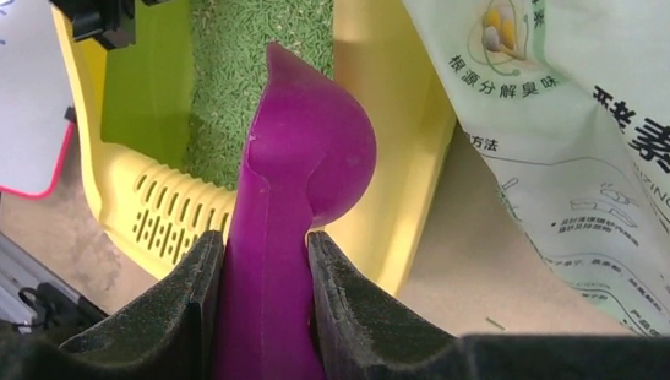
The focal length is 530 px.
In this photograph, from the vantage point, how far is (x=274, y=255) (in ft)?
0.41

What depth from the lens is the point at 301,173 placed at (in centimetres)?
16.3

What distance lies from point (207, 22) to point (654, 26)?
0.37m

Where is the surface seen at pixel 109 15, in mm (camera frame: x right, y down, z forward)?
(-66, -52, 149)

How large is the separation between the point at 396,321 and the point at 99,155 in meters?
0.35

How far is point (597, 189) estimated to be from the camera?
197mm

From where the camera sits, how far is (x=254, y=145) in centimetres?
16.5

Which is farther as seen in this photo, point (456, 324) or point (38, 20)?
point (38, 20)

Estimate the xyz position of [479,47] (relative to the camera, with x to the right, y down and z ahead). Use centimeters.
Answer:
(4.8, -4.8, 18.5)

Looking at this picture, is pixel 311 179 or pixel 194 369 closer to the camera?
pixel 194 369

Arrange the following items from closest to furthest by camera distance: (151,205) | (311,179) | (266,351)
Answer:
1. (266,351)
2. (311,179)
3. (151,205)

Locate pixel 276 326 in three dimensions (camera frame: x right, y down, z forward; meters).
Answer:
(-0.012, 0.028, 0.108)

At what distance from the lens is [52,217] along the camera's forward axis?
58.2cm

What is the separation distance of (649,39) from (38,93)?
0.52 m

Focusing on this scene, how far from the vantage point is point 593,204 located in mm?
202

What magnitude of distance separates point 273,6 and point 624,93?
30.7 cm

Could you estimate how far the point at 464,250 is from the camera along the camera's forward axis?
34.8 centimetres

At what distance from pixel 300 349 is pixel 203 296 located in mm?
23

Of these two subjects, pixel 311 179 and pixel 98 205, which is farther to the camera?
pixel 98 205

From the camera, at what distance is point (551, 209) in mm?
204

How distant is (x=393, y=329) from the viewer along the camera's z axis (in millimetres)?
82

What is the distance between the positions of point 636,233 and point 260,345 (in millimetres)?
155

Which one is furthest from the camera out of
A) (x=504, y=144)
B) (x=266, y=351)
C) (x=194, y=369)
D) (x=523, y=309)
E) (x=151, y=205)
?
(x=151, y=205)
